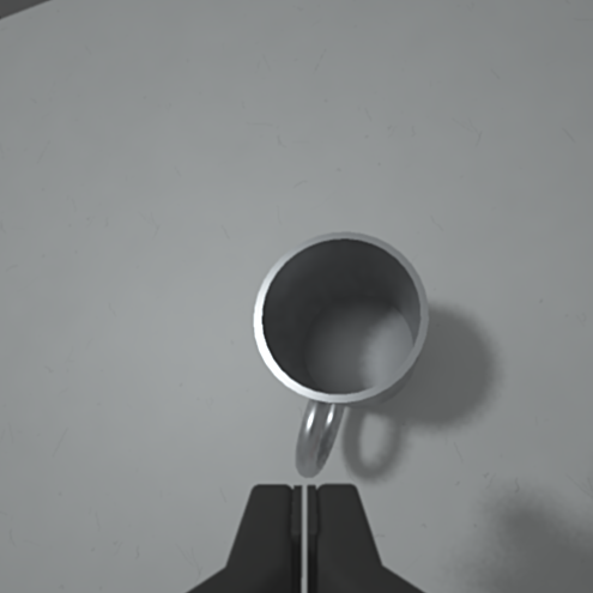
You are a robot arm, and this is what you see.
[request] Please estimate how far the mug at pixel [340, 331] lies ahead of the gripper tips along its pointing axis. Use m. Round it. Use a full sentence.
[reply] Looking down the gripper's axis, the fingertips are behind the mug at pixel [340, 331] by 0.17 m.
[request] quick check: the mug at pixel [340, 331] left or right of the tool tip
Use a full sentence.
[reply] To center on the mug at pixel [340, 331], the arm must translate right.
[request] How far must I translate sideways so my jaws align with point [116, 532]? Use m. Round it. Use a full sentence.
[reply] The sideways correction needed to align the end effector with point [116, 532] is 0.12 m left.
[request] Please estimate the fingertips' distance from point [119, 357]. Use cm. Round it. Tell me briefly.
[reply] Point [119, 357] lies roughly 24 cm from the fingertips.
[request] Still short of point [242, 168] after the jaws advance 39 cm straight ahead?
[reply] Nope
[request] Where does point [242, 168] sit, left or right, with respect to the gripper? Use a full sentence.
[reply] Horizontally, point [242, 168] is offset from the gripper to the left.
